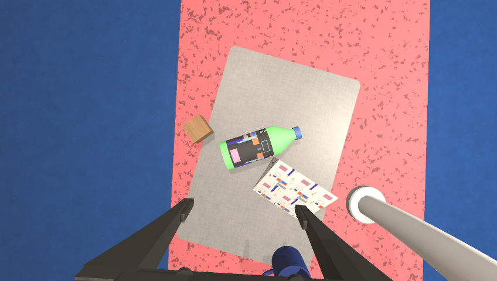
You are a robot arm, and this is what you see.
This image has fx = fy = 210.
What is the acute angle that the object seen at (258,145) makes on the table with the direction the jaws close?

21 deg

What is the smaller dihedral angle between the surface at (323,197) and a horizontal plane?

45 deg

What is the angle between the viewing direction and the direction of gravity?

1 deg

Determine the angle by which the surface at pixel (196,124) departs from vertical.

90 deg

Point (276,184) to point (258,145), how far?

10 centimeters

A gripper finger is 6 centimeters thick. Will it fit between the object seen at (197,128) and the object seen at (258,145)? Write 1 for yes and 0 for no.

0

